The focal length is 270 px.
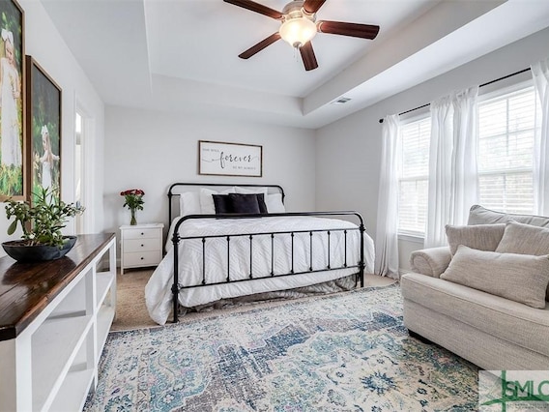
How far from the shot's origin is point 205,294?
226cm

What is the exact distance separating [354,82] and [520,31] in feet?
4.77

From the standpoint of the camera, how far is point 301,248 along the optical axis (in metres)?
2.68

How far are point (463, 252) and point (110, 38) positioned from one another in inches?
123

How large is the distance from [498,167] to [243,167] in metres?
3.34

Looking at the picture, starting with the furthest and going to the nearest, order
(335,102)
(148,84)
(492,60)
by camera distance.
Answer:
(335,102), (148,84), (492,60)

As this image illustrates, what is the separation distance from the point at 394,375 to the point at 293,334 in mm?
702

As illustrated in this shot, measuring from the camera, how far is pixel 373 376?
1.53 m

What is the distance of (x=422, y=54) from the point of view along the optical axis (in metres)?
2.54

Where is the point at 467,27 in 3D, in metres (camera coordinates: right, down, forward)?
(1.51, -1.39, 2.13)

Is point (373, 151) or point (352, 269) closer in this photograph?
point (352, 269)

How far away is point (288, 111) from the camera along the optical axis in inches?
166

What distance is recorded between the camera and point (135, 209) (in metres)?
3.81

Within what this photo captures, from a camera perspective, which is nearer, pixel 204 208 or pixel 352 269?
pixel 352 269

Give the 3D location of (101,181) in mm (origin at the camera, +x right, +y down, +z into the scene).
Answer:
(-2363, -336, 3613)

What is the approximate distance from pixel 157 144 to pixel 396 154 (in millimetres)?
3425

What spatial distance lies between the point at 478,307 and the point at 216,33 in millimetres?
3012

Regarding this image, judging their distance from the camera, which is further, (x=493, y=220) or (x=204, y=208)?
(x=204, y=208)

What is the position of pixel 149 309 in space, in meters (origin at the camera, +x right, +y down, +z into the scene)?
(-0.98, 0.81, 2.08)

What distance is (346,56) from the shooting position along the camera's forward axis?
307cm

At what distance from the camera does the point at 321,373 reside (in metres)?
1.56

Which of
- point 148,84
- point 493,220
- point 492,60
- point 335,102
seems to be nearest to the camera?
point 493,220

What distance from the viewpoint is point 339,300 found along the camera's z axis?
2.64 m
